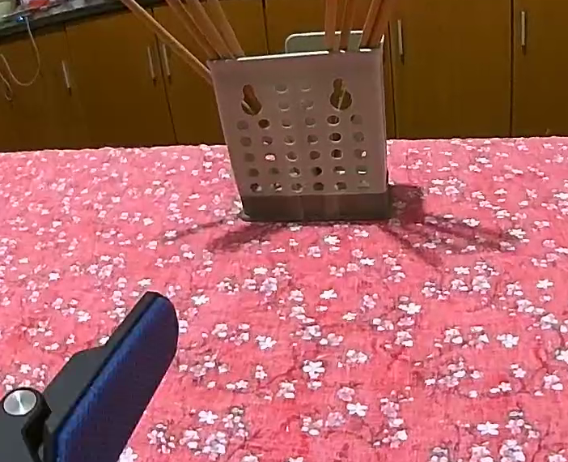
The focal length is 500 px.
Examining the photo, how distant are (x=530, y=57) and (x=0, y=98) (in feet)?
6.359

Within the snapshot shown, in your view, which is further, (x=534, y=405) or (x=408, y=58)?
(x=408, y=58)

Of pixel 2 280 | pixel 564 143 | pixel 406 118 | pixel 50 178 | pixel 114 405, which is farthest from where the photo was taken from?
pixel 406 118

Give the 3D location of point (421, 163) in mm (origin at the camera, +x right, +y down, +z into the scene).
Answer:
(136, -66, 477)

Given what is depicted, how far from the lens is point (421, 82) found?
4.715 ft

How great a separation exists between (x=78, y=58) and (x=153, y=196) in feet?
4.518

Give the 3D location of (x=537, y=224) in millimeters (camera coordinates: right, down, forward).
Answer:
(199, -1, 360)

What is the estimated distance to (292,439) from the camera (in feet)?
0.804

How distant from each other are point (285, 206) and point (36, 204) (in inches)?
12.04

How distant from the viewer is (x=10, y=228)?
483mm

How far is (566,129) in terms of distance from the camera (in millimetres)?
1419

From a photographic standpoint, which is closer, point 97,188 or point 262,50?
point 97,188

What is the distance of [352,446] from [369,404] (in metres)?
0.029

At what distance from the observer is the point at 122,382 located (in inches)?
3.76

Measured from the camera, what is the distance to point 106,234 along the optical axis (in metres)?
0.449

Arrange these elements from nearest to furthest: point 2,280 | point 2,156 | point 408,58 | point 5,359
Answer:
point 5,359 < point 2,280 < point 2,156 < point 408,58

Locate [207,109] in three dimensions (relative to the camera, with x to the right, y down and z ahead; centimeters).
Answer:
(-26.2, -39.2, 162.1)

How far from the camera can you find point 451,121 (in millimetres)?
1487

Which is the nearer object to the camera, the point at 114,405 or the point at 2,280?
the point at 114,405

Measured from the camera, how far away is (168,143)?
1717 mm

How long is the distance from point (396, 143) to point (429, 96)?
1.037 metres

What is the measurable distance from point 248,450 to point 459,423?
10.8 cm

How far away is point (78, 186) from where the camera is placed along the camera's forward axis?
545mm
